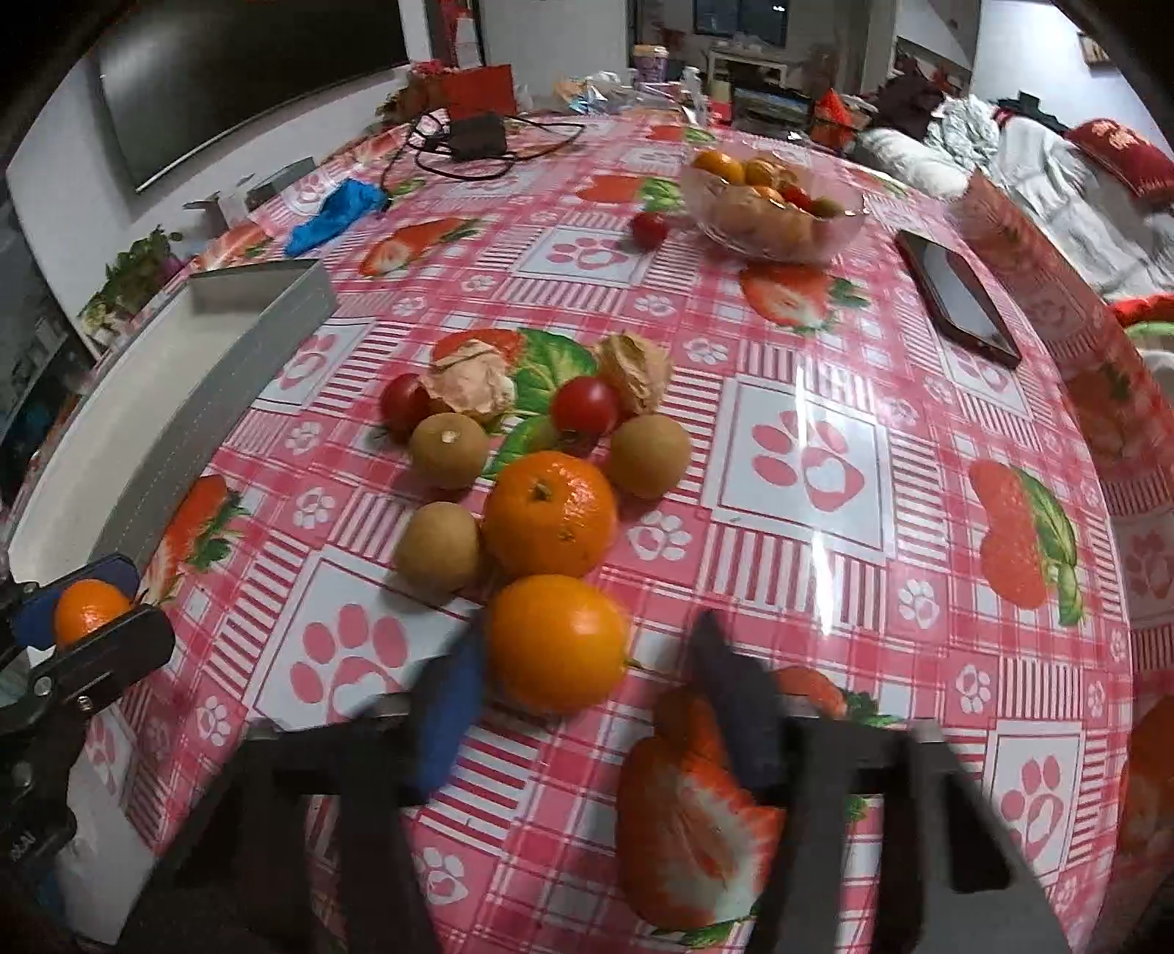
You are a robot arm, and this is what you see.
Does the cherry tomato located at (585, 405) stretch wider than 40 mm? No
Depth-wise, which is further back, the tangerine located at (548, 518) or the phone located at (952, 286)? The phone
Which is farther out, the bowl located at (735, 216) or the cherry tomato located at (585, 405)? The bowl
